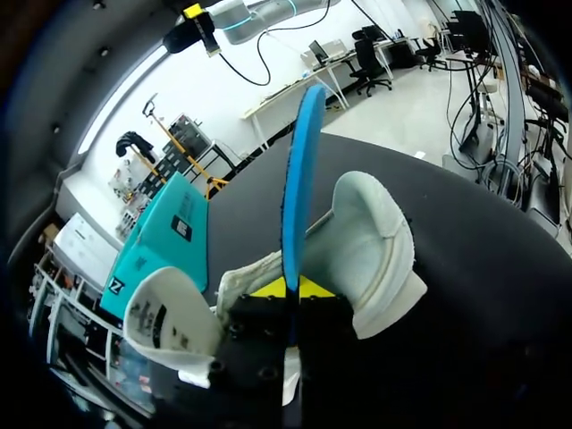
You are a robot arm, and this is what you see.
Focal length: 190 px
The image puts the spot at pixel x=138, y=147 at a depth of 1.722 m.
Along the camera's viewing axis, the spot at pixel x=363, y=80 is 2.702 m out.
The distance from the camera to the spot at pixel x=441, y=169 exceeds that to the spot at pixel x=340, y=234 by 0.074 m.
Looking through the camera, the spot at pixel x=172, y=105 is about 2.119 m away.
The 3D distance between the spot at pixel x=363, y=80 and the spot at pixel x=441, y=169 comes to 3.625 m.
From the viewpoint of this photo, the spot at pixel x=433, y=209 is 0.172 m away.
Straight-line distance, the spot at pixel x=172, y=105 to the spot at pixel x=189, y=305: 3.126 m.
